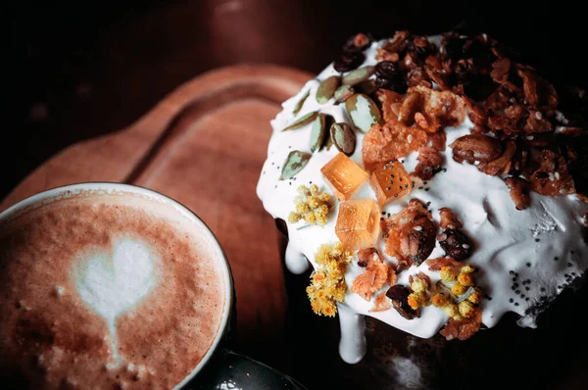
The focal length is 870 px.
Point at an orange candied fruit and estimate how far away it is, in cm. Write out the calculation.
Position in the image: (344, 175)
Opposite edges: (330, 161), (357, 189)
Size in the image = sqrt((357 - 330)^2 + (189 - 161)^2) = 39 px
Actual size: about 1.2 cm
Depth = focal length * actual size / size in the image = 870 * 1.2 / 39 = 26.8 cm
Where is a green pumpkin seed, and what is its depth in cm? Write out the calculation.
Position in the image: (363, 112)
Opposite edges: (351, 96), (372, 124)
Size in the image = sqrt((372 - 351)^2 + (124 - 96)^2) = 35 px
Actual size: about 1.1 cm
Depth = focal length * actual size / size in the image = 870 * 1.1 / 35 = 27.3 cm
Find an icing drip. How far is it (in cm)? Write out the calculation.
Position in the image: (351, 335)
Opposite edges: (346, 306), (354, 364)
Size in the image = sqrt((354 - 346)^2 + (364 - 306)^2) = 59 px
Actual size: about 1.9 cm
Depth = focal length * actual size / size in the image = 870 * 1.9 / 59 = 28.0 cm
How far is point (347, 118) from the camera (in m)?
0.282
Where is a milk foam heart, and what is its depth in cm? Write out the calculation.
Position in the image: (116, 280)
Opposite edges: (111, 353), (133, 239)
Size in the image = sqrt((133 - 111)^2 + (353 - 239)^2) = 116 px
Actual size: about 3.6 cm
Depth = focal length * actual size / size in the image = 870 * 3.6 / 116 = 27.0 cm
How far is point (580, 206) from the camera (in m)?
0.268
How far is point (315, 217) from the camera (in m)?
0.267
